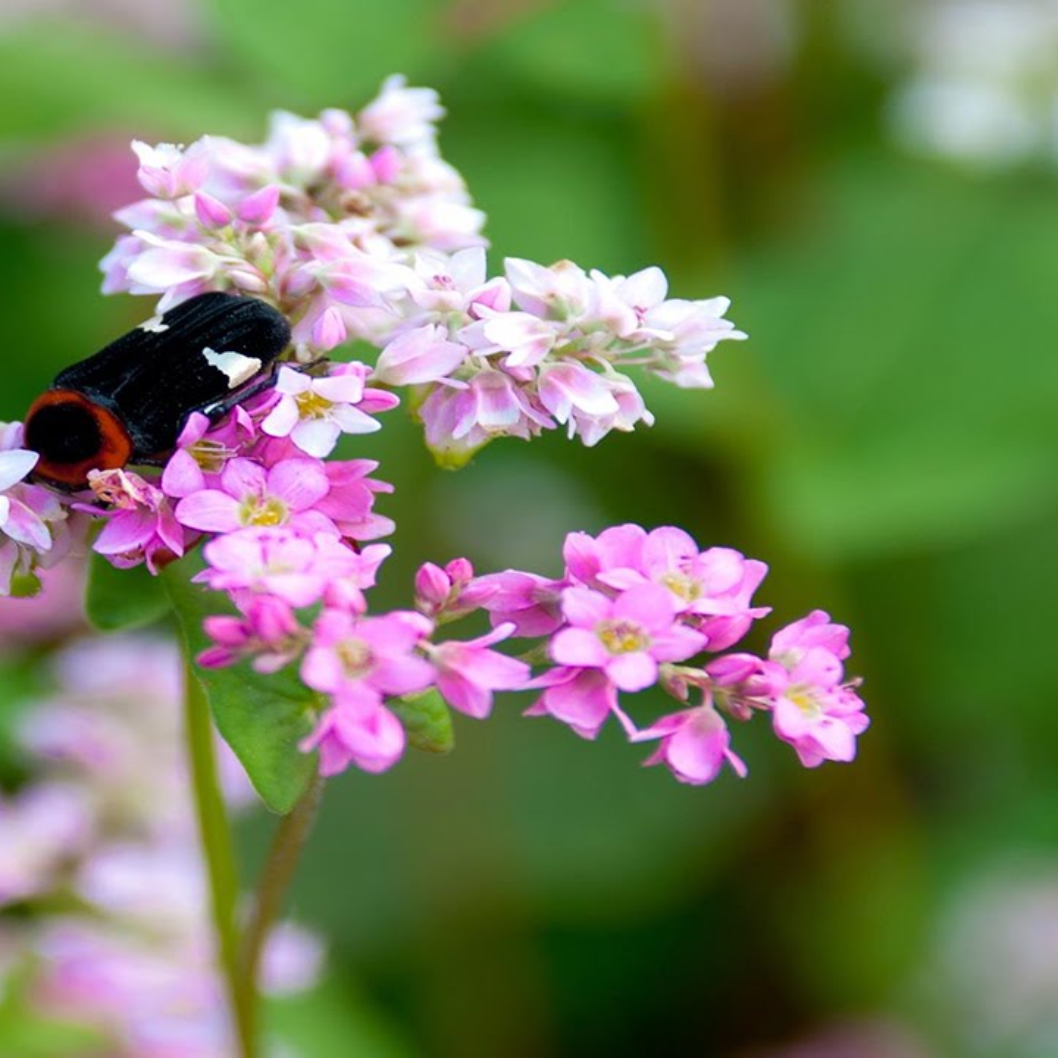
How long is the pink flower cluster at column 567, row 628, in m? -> Roughly 0.030 metres at its longest.
